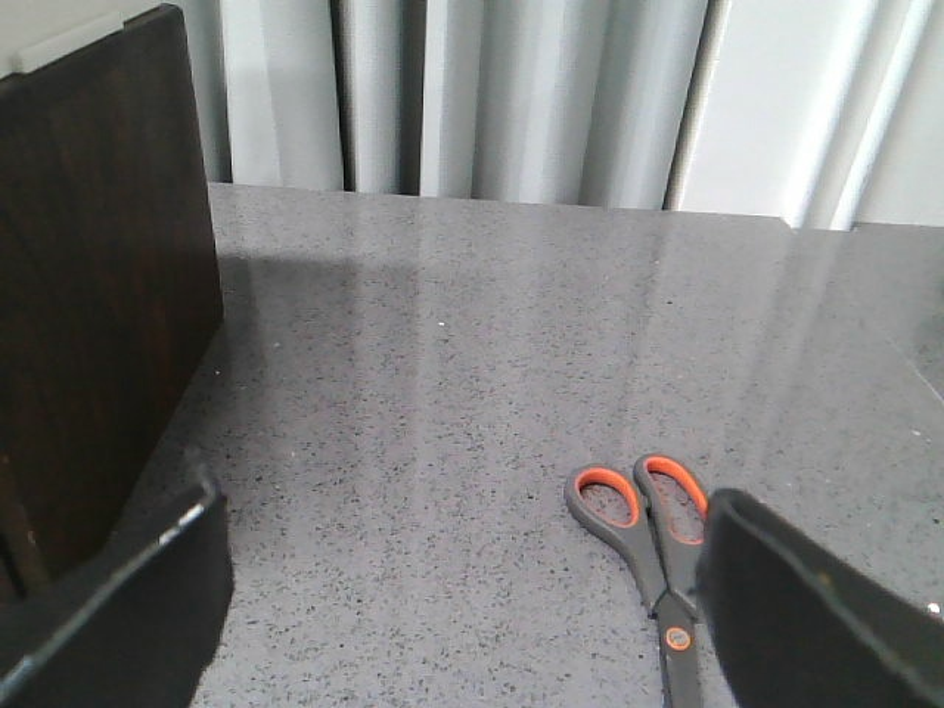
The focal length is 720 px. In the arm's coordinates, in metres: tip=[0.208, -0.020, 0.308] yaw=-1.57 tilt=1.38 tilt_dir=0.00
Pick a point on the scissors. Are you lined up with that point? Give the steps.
Scissors: at (661, 556)
Spot straight below the gripper: below the image
Error right in the image ≈ 0.093 m
Error up in the image ≈ 0.164 m
Image right, in the arm's axes = (cos(yaw), sin(yaw)) = (cos(-1.57), sin(-1.57)) = (0.001, -1.000)
Image up, in the arm's axes = (-sin(yaw), cos(yaw)) = (1.000, 0.001)
Move = error right × image right + error up × image up = 0.093 × (0.001, -1.000) + 0.164 × (1.000, 0.001) = (0.164, -0.093) m
New position = tip + move = (0.208, -0.020) + (0.164, -0.093) = (0.372, -0.113) m
Distance to move = √(0.164² + (-0.093)²) = 0.189 m
Lined up (within 0.02 m)? 0.189 ≥ 0.02, so no
